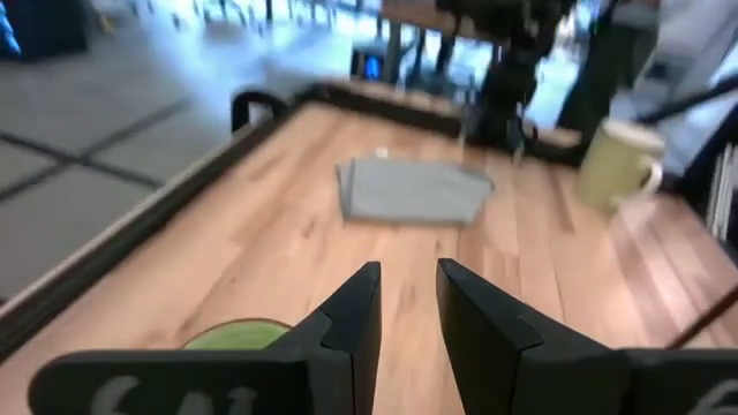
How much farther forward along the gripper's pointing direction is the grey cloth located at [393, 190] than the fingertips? around 16.0 in
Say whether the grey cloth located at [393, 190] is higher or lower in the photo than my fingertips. higher
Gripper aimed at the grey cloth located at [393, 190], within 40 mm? no
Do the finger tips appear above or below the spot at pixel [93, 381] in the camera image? above
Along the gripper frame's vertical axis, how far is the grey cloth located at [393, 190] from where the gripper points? 3.8 in down
